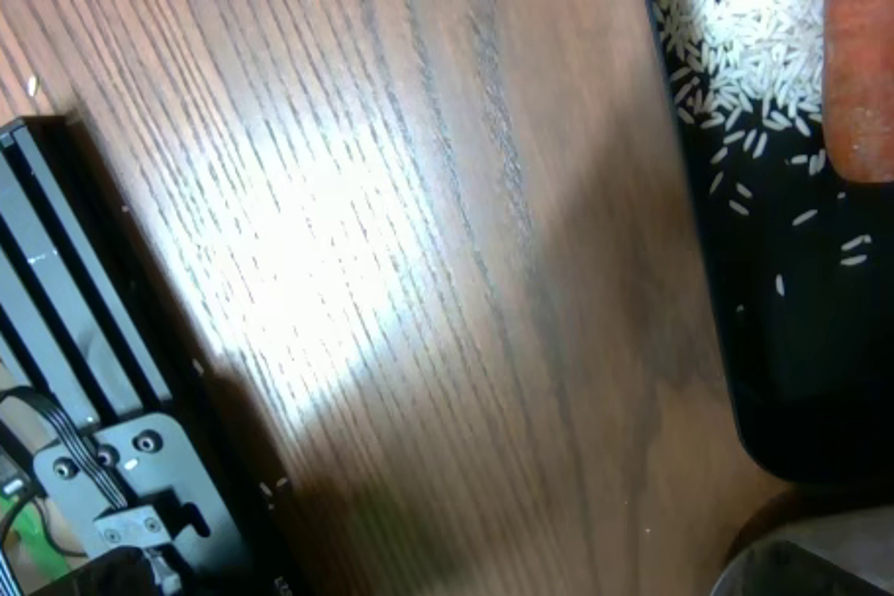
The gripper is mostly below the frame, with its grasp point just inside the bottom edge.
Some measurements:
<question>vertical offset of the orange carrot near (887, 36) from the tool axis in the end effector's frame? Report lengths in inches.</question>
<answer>2.9 up</answer>
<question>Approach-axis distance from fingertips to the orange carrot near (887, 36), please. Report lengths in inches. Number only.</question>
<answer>4.1</answer>
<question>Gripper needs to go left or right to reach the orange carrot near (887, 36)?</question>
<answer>right</answer>
